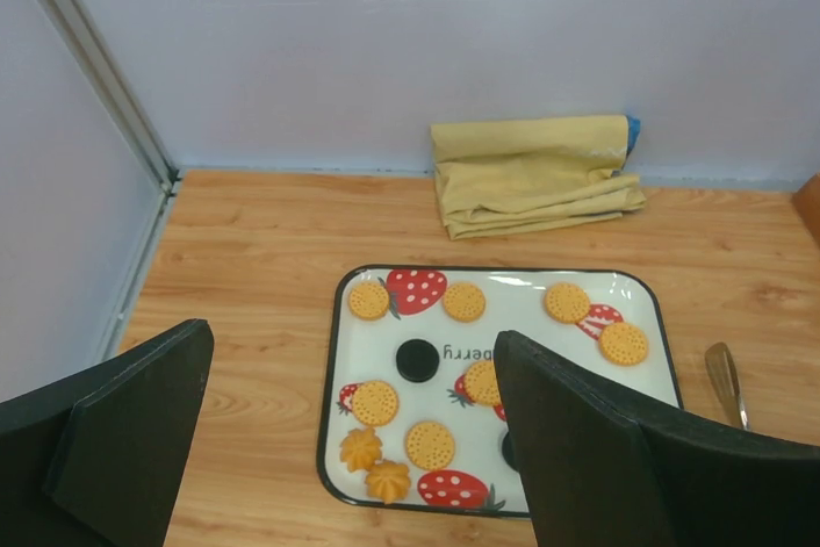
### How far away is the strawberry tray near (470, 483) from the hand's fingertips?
About 39 cm

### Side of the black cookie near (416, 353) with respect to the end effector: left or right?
Right

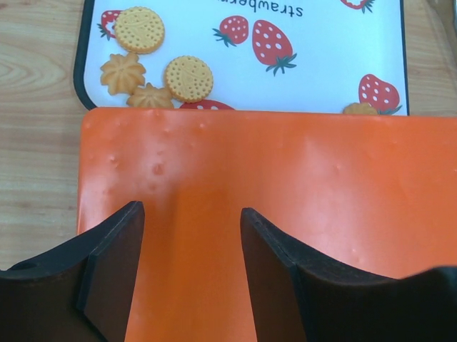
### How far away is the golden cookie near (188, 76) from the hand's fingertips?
About 19 cm

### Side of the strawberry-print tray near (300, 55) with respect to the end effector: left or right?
Right

